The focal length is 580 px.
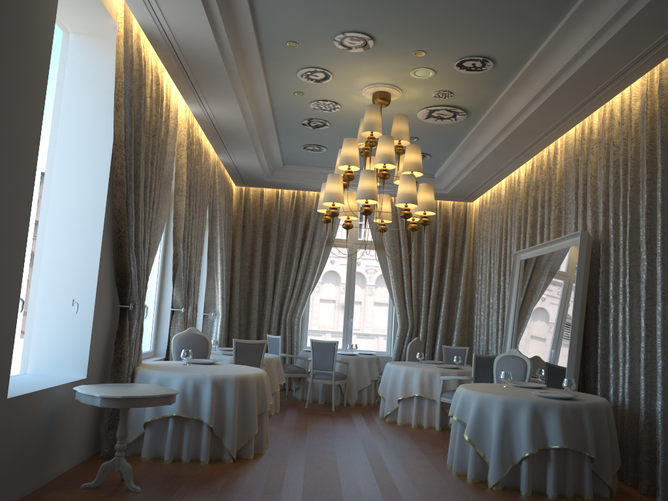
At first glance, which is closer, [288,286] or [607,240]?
[607,240]

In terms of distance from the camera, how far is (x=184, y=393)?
5546 mm

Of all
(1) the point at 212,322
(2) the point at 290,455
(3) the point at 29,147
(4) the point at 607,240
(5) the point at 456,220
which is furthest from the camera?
(5) the point at 456,220

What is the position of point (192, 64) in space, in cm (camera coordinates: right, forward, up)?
(-152, 622, 200)

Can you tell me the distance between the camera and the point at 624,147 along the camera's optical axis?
631cm

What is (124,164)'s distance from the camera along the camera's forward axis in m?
5.51

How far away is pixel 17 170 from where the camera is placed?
3.86 metres

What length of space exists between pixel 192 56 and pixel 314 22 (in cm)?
134

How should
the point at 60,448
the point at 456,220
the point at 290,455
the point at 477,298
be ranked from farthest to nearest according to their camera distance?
the point at 456,220
the point at 477,298
the point at 290,455
the point at 60,448

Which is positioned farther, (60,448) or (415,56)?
(415,56)

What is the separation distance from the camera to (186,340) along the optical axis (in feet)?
24.1

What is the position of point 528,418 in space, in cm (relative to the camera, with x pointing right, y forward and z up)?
(176, 523, -152)

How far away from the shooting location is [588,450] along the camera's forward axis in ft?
17.0

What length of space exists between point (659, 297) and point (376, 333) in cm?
1344

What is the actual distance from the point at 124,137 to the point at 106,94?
51 centimetres

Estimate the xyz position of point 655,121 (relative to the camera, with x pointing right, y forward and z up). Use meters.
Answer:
(3.25, 5.84, 1.31)

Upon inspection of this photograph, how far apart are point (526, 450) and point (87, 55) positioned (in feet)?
18.2

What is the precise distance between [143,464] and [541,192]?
21.1 feet

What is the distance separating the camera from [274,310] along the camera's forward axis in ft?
38.1

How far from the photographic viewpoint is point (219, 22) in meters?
5.39

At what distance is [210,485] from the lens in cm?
482

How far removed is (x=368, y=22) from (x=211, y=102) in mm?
2546
